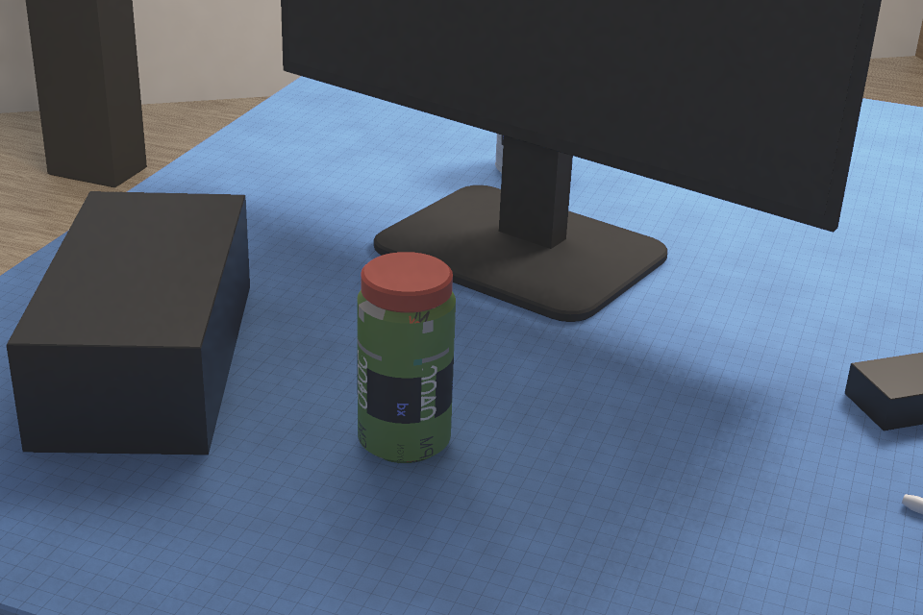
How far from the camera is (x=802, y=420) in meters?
0.942

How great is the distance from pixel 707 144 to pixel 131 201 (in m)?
0.446

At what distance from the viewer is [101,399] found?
857 millimetres

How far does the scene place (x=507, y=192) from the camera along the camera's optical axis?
1150 millimetres

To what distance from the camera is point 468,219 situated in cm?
119.2

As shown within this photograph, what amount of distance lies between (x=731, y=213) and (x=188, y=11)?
2.444 meters

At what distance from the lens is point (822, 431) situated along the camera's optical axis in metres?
0.930

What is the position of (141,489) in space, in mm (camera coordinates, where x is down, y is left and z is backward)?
(117, 205, -846)

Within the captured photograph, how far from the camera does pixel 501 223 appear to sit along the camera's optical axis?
1168mm

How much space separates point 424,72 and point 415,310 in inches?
14.96

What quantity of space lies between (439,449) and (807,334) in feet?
1.124

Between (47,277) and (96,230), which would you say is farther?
(96,230)

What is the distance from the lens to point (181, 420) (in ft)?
2.841

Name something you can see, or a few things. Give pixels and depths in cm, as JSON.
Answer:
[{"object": "box", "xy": [134, 326], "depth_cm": 86.0}]

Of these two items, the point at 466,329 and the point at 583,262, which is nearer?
the point at 466,329

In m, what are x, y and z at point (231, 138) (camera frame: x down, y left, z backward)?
(-0.174, 0.238, -1.366)

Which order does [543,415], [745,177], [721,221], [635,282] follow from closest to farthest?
[543,415]
[745,177]
[635,282]
[721,221]

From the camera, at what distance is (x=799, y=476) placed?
2.897ft
